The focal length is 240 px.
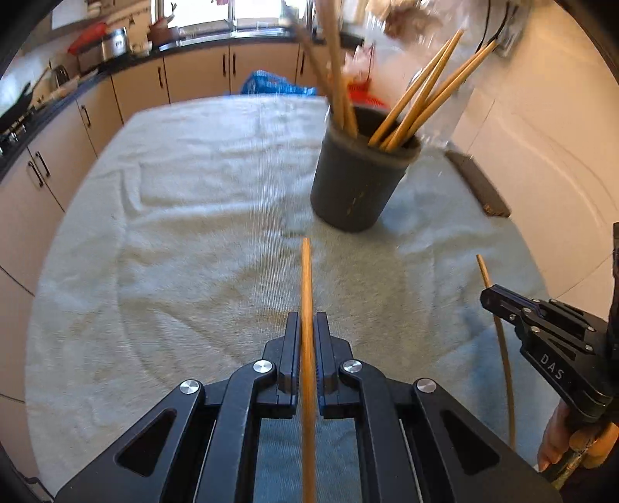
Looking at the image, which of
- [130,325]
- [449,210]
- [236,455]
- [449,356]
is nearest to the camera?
[236,455]

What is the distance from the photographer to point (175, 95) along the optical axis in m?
0.95

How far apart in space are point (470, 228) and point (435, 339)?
0.587ft

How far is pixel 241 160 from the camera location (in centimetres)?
26.9

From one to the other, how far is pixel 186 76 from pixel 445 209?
1.38 meters

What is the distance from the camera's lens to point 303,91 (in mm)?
594

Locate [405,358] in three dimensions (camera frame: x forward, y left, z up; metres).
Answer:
(0.168, -0.078, -0.081)

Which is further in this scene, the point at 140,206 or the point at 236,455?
the point at 140,206

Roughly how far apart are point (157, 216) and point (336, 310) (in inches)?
7.81

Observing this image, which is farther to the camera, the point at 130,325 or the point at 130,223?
the point at 130,223

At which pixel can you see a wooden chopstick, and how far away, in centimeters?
[307,279], 14.7 centimeters

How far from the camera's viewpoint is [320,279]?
19.7 centimetres

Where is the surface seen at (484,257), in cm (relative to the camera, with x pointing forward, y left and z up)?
(24.3, -22.4, 0.0)

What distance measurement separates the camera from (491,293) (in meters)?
0.15

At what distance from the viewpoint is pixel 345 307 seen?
18.7 centimetres

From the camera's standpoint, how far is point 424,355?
17.0 centimetres

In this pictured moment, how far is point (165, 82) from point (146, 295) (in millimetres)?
1377

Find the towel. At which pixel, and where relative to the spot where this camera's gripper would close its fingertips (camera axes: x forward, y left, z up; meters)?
(174, 231), offset (0.070, 0.127, 0.059)

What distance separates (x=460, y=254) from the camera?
23.8 centimetres
